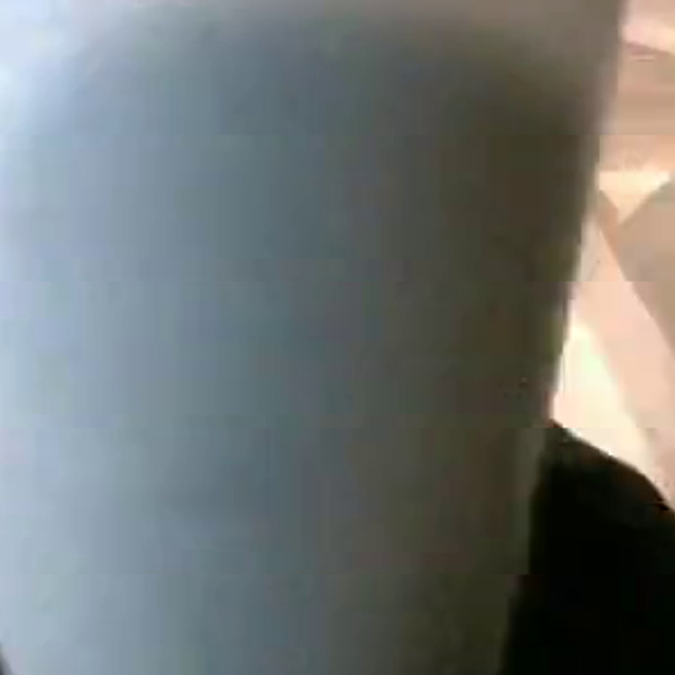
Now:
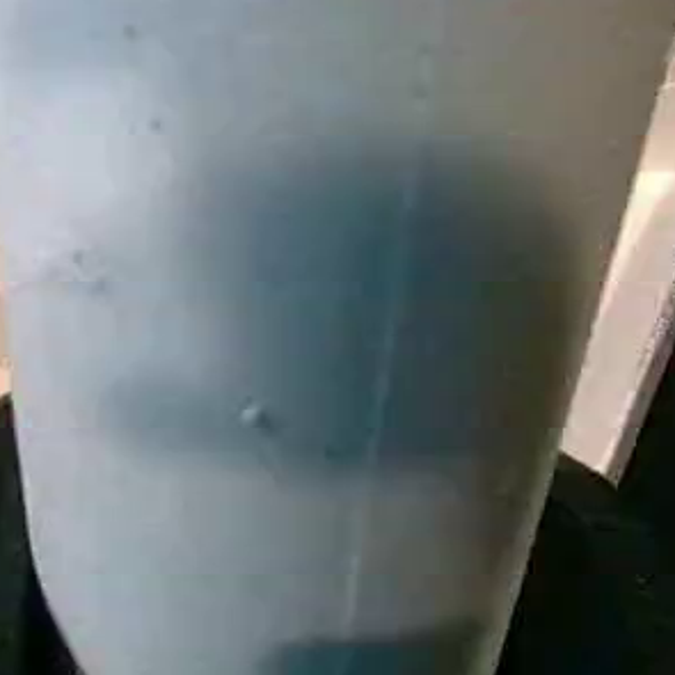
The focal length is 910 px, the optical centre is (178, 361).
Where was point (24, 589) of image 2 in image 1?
on the gripper
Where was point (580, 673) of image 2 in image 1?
on the gripper
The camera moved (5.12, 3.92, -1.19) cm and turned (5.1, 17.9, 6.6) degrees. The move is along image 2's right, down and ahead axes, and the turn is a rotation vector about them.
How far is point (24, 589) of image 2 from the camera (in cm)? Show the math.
Same point in image 1: it moves with the camera, so can't triangulate
Depth by eye ≈ 7.2 cm
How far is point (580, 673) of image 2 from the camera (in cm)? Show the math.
Same point in image 1: it moves with the camera, so can't triangulate
Depth by eye ≈ 6.6 cm
